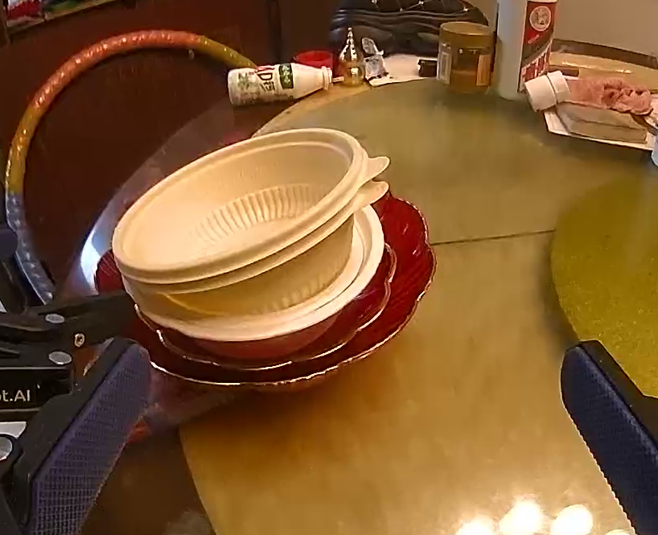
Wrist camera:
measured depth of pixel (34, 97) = 97 cm
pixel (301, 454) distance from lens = 28 cm
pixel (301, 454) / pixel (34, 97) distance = 109 cm
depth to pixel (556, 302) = 35 cm
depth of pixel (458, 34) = 55 cm
